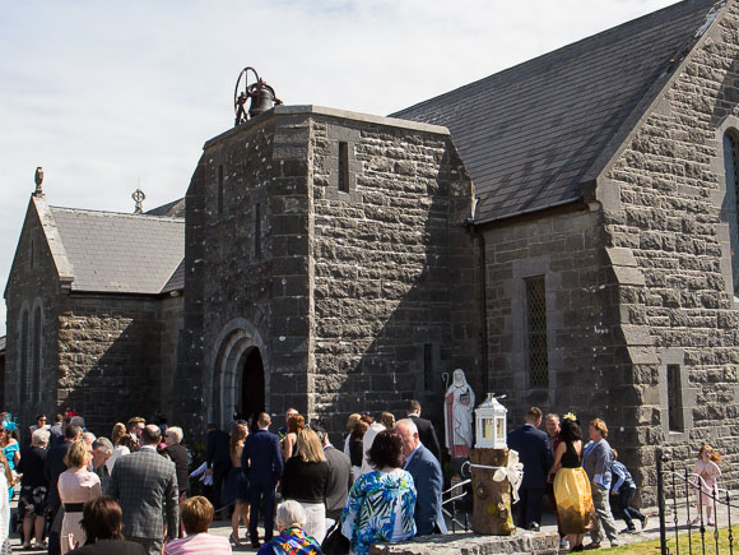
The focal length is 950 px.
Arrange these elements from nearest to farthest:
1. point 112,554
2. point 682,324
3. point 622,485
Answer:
point 112,554
point 622,485
point 682,324

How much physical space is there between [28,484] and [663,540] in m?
8.87

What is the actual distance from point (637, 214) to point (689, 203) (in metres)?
1.64

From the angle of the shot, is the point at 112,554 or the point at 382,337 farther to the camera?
the point at 382,337

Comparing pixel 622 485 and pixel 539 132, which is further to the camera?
pixel 539 132

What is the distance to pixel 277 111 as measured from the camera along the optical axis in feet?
56.9

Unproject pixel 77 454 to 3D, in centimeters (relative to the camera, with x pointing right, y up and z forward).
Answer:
(-295, -180, 986)

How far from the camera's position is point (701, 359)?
17.0 metres

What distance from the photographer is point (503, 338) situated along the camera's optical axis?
17949mm

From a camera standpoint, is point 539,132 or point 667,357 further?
point 539,132

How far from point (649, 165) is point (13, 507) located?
44.1 feet

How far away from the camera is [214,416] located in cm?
1918

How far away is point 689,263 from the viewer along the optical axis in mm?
17306

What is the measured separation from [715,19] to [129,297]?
1672 cm

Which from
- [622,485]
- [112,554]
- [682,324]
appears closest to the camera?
[112,554]

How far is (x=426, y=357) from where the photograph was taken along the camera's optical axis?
18123 millimetres

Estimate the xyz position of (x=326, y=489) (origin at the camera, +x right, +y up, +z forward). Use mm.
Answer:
(-452, -2286, 10331)

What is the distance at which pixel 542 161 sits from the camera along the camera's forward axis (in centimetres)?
1844

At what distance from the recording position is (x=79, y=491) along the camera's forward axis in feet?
32.9

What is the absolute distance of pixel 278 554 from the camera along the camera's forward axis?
6234 mm

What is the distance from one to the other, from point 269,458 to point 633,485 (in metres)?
5.73

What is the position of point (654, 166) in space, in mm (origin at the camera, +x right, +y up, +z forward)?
(5209, 2029, 17073)

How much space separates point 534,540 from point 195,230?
14197 millimetres
